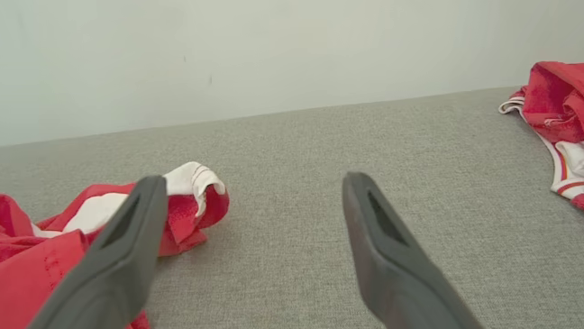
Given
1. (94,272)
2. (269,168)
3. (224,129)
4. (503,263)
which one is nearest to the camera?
(94,272)

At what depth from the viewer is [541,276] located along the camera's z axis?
24.6 cm

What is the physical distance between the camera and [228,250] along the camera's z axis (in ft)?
0.947

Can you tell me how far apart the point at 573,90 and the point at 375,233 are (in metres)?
0.351

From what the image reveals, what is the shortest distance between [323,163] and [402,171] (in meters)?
0.064

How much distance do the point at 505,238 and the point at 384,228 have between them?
0.695ft

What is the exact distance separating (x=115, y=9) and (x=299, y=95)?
30.0 centimetres

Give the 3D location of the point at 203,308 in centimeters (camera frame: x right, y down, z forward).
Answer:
(-5.2, 8.4, 25.0)

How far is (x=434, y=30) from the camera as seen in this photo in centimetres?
63.6

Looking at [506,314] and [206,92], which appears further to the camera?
[206,92]

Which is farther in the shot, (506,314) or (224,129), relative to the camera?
(224,129)

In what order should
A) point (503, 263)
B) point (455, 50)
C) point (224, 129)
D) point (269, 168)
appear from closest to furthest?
point (503, 263) → point (269, 168) → point (224, 129) → point (455, 50)

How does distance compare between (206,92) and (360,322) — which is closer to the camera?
(360,322)

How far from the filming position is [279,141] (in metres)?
0.422

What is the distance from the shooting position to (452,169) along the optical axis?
0.344 metres

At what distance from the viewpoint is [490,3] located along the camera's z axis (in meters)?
0.618

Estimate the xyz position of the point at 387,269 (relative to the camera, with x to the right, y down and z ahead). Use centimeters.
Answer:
(1.8, 2.0, 8.4)

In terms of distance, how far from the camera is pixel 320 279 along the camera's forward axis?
0.260 meters

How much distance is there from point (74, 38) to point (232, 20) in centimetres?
24.7

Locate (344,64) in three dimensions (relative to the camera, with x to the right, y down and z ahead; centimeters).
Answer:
(7.8, -14.9, 66.2)

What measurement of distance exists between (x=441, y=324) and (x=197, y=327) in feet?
0.644

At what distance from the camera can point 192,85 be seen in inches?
26.89

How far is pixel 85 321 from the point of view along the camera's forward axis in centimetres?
6.8
